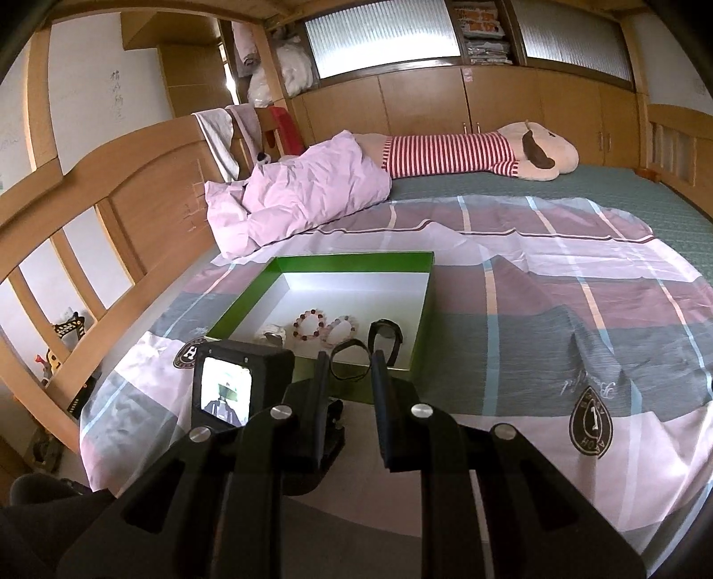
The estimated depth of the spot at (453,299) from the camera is 39cm.
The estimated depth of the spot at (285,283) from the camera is 50cm.
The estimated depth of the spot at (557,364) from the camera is 25cm.
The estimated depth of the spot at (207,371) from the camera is 18cm.
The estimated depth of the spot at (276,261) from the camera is 47cm.
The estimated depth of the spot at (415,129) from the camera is 109cm.
